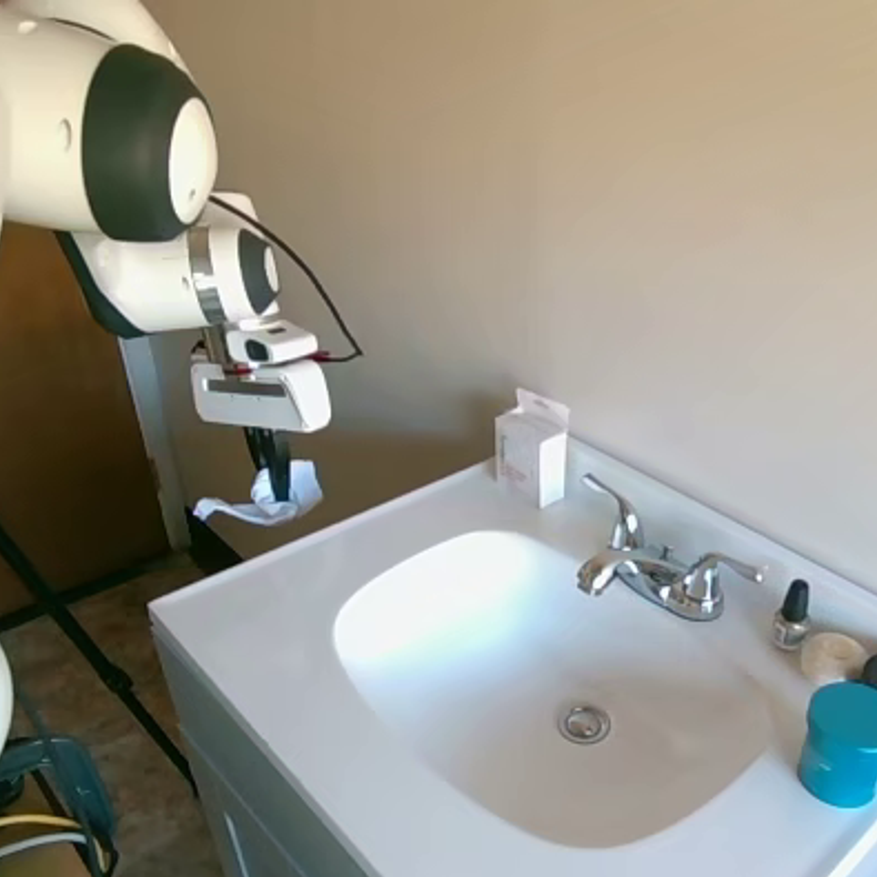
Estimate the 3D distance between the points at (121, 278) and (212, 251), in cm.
8.6
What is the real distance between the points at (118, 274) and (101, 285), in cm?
2.4
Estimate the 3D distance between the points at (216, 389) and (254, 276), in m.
0.22
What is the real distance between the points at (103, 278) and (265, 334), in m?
0.19
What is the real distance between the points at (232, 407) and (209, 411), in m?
0.04
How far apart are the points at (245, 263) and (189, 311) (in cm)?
7.4
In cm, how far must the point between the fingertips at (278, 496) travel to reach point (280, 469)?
3.8
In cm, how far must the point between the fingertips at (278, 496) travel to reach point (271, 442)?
7.6
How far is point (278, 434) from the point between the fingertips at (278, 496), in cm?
8.5
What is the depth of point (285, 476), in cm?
104.6
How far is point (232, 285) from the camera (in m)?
0.84
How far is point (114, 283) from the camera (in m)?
0.80
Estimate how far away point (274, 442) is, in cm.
101.4
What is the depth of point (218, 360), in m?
0.95
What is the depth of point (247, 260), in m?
0.84
